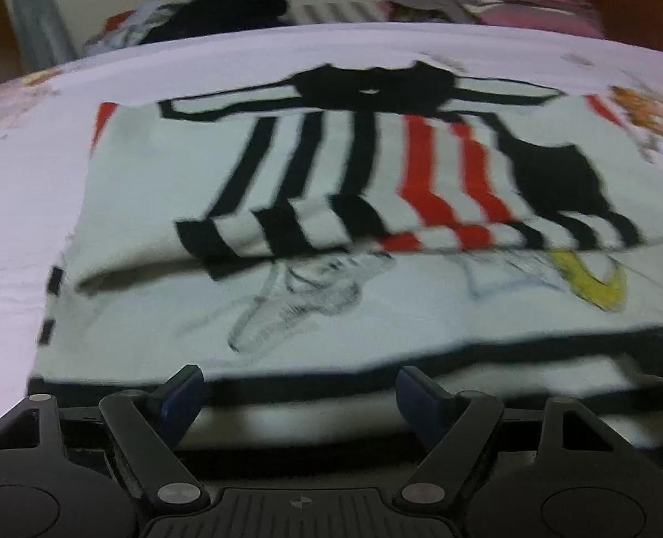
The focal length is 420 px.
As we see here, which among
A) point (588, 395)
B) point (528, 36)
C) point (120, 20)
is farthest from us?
point (120, 20)

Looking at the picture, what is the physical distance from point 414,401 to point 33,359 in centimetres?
19.1

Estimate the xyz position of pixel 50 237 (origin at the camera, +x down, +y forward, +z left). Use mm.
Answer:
(-22, 239, 192)

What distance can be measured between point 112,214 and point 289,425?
177mm

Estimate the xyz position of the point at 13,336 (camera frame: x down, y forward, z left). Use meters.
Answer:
(0.038, 0.184, 0.180)

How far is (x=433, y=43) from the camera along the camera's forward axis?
0.440m

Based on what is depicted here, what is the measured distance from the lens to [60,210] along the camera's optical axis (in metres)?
0.258

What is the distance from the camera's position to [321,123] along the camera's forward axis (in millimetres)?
284

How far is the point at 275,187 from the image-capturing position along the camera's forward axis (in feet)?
0.805

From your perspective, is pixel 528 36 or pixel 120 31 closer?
pixel 528 36

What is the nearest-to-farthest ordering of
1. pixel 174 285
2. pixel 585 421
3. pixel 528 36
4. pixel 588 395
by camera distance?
pixel 585 421
pixel 588 395
pixel 174 285
pixel 528 36

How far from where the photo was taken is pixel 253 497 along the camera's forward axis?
59mm

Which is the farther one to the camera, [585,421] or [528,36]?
[528,36]

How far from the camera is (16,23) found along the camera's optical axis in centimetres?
117.4

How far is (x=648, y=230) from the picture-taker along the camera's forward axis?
22.4cm

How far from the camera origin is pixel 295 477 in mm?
148

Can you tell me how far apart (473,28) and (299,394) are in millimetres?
545

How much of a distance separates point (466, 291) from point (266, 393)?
0.110 metres

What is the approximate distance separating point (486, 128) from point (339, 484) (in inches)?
10.74

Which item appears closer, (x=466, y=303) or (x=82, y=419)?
(x=82, y=419)

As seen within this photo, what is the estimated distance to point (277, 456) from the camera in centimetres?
15.4

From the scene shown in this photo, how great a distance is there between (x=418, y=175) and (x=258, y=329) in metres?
0.135

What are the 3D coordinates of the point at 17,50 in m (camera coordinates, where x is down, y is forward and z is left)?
(-1.053, 1.341, 1.459)
